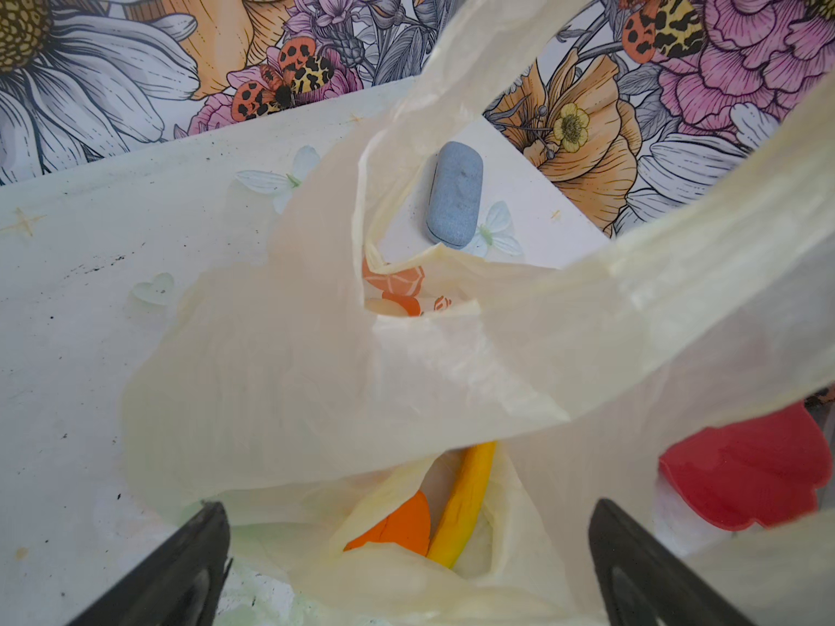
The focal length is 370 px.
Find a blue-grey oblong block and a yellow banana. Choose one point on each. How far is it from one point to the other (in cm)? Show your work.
Blue-grey oblong block: at (451, 219), depth ≈ 42.4 cm
Yellow banana: at (455, 528), depth ≈ 28.0 cm
Gap across the image ≈ 25.6 cm
Depth gap = 42.4 - 28.0 = 14.4 cm
Straight-line distance = √(gap across the image² + depth gap²) = √(25.6² + 14.4²) = 29.4 cm
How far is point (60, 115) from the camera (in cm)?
35.3
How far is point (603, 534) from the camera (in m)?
0.086
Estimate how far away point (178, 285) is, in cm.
34.9
